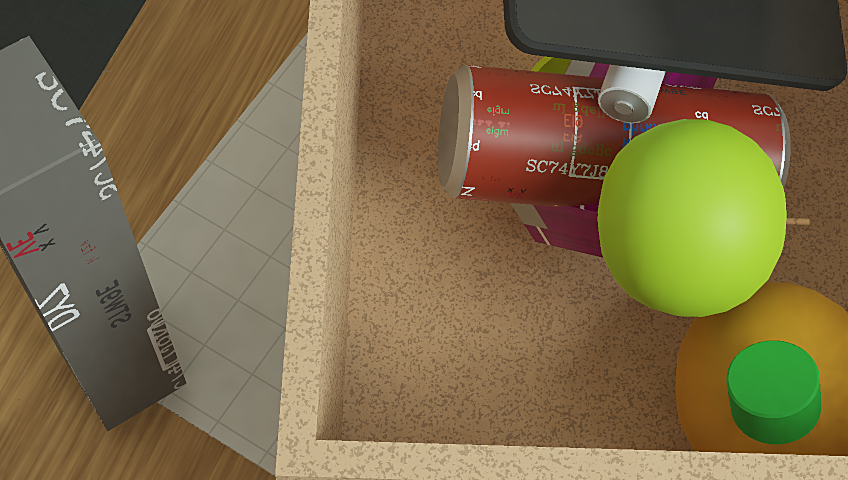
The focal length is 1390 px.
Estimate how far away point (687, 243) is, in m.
0.477
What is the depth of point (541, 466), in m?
0.401
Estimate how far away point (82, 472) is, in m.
0.571
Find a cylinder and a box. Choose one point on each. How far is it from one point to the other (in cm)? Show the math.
Cylinder: at (774, 392), depth ≈ 48.2 cm
Box: at (77, 244), depth ≈ 44.4 cm
Gap across the image ≈ 23.7 cm
Depth gap = 48.2 - 44.4 = 3.8 cm
Distance = √(gap across the image² + depth gap²) = √(23.7² + 3.8²) = 24.0 cm
